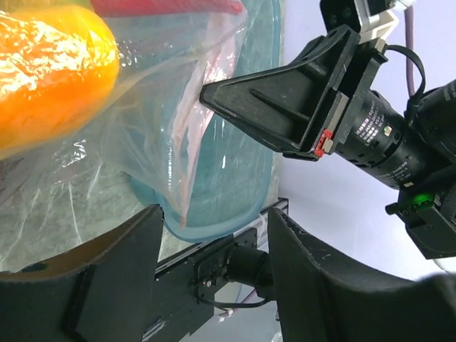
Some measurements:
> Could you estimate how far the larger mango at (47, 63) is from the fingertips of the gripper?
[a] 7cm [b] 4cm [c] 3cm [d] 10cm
[d] 10cm
